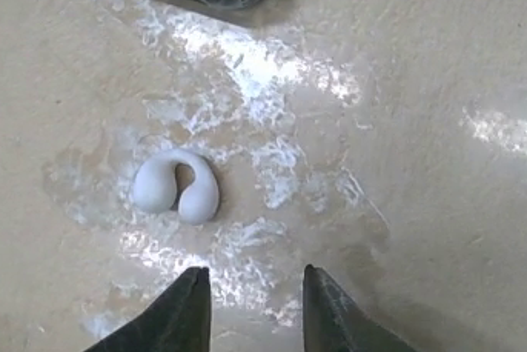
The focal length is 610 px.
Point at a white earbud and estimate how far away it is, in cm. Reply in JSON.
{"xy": [152, 191], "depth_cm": 19.6}
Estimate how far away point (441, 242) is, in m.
0.167
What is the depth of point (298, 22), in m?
0.183
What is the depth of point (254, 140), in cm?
18.8
